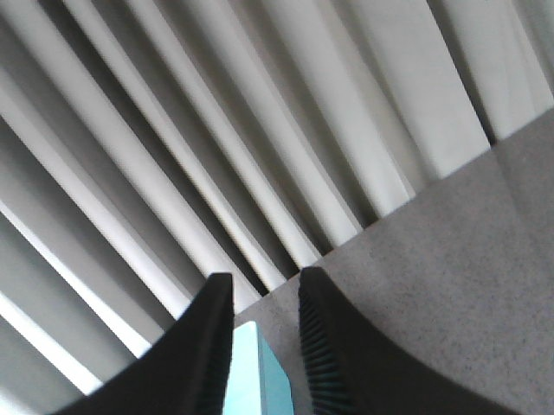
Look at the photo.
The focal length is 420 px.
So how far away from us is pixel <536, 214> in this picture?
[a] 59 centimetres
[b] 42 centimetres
a

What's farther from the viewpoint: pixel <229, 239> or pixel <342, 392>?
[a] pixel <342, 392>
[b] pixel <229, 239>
b

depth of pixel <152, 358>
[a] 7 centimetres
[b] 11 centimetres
a

